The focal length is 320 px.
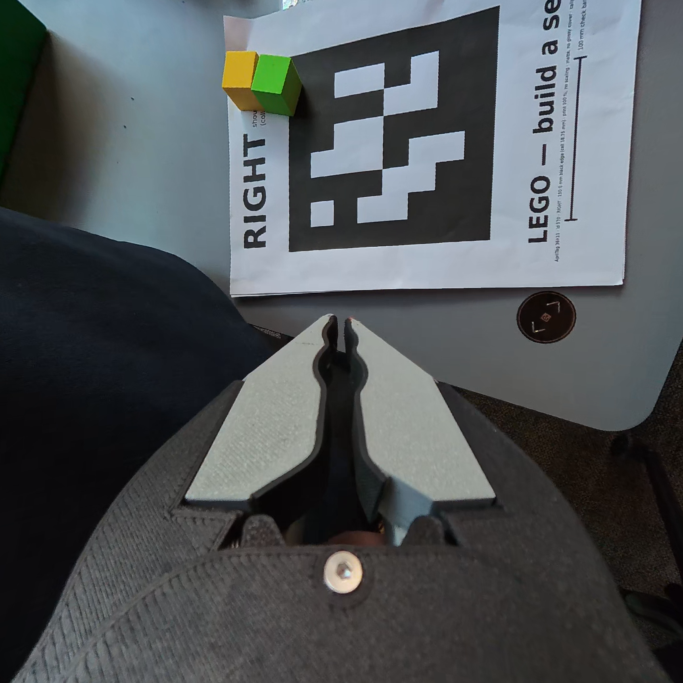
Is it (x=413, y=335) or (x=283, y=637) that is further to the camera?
(x=413, y=335)

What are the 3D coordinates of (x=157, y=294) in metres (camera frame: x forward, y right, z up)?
(0.196, -0.111, 0.028)

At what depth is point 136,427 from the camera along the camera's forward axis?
0.476 ft

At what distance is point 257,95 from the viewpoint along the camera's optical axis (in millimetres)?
246

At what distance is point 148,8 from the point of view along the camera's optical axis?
11.58 inches

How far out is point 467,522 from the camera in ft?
0.195

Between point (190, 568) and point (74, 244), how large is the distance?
0.199 metres

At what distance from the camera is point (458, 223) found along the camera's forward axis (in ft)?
0.752

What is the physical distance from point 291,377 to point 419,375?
3.9 cm

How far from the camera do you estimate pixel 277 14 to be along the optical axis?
0.261 meters

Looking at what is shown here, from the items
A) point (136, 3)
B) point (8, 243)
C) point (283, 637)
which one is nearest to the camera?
point (283, 637)

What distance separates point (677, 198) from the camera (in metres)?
0.196

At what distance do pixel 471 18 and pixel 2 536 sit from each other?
0.368 metres

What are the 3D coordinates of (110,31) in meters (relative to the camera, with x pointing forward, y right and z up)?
(0.306, -0.212, 0.283)

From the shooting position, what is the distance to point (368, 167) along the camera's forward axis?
24.5 cm

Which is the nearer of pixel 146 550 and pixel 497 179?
pixel 146 550

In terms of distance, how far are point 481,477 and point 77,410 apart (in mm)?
158

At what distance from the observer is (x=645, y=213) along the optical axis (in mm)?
200

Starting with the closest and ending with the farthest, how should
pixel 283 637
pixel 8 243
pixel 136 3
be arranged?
pixel 283 637, pixel 8 243, pixel 136 3

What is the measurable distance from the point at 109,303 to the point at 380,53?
0.252 metres

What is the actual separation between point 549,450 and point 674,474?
262 mm

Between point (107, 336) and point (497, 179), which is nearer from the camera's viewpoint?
point (107, 336)

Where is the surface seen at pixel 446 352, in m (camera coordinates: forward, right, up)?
(0.233, 0.077, -0.009)
